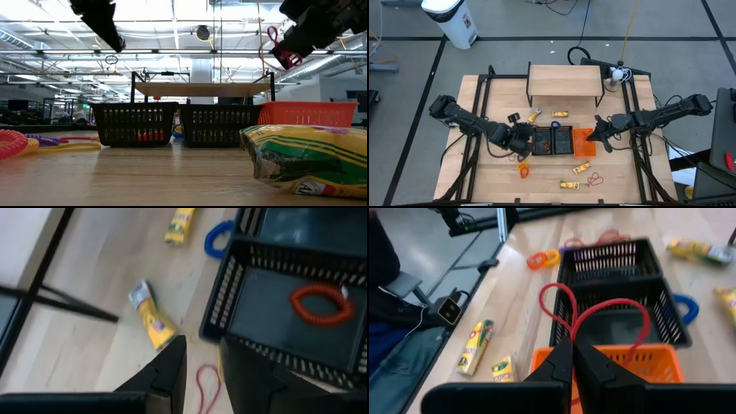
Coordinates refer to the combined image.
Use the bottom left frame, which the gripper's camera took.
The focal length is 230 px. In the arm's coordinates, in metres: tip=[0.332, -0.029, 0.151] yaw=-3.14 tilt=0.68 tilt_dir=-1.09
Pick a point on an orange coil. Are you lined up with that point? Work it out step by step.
Orange coil: at (320, 304)
Where the gripper would land if lowered straight down: (240, 353)
Error right in the picture: about 0.084 m
Error up in the picture: about 0.048 m
Picture right, in the arm's axes = (cos(yaw), sin(yaw)) = (cos(-3.14), sin(-3.14)) = (-1.000, -0.002)
Picture up, in the arm's axes = (-sin(yaw), cos(yaw)) = (0.002, -1.000)
Move = error right * picture right + error up * picture up = 0.084 * (-1.000, -0.002) + 0.048 * (0.002, -1.000) = (-0.084, -0.048) m
New position = tip + move = (0.332, -0.029) + (-0.084, -0.048) = (0.248, -0.077) m
Length of the move = sqrt((-0.084)^2 + (-0.048)^2) = 0.097 m
Lined up (within 0.02 m)? 0.097 >= 0.02, so no
